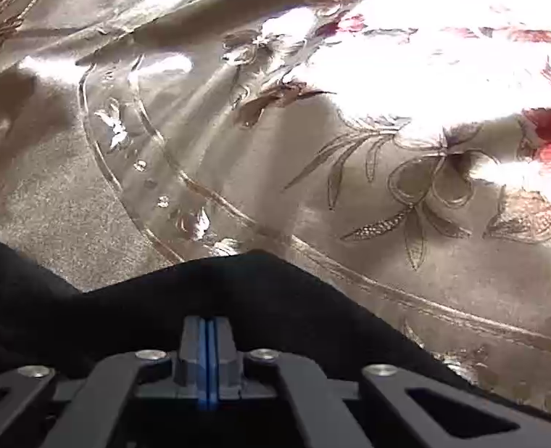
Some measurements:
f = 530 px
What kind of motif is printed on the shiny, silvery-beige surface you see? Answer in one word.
Flowers
Compare the depth of the bedspread at (428, 41) and pixel (122, 50); which is closer to the camera?
the bedspread at (428, 41)
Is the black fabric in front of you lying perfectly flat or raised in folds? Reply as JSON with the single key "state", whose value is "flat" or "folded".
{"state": "folded"}
From where this photo was taken, how far away is pixel (20, 151)?
roughly 0.268 m
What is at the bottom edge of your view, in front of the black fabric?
Those are the dark fingers of your own gripper.
